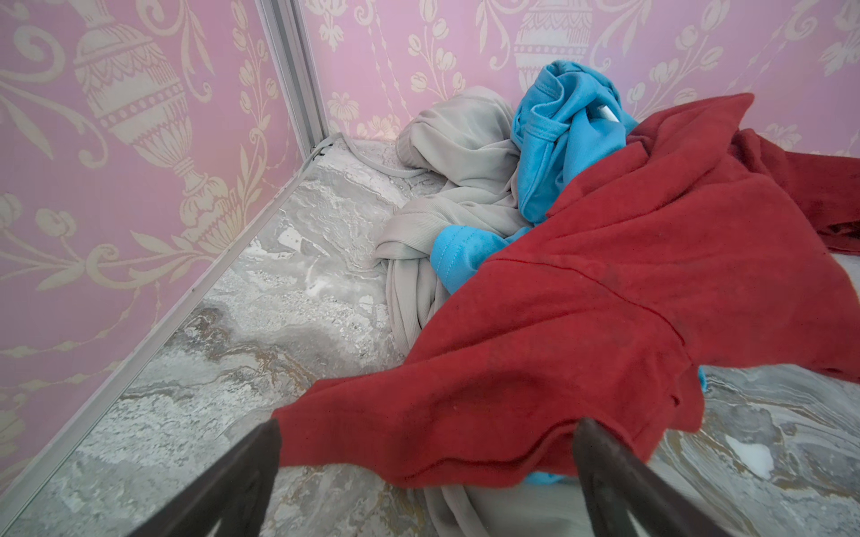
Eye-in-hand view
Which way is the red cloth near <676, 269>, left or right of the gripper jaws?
Right.
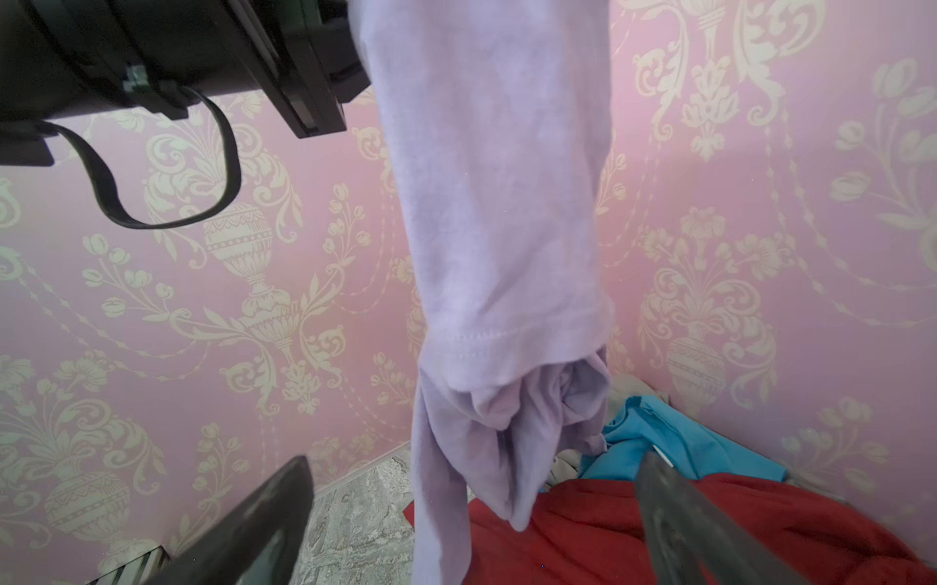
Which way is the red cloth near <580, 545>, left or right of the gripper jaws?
Right.
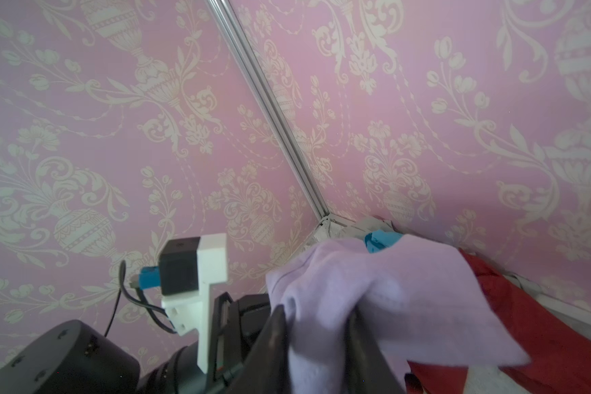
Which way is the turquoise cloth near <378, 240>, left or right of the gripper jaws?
Right.
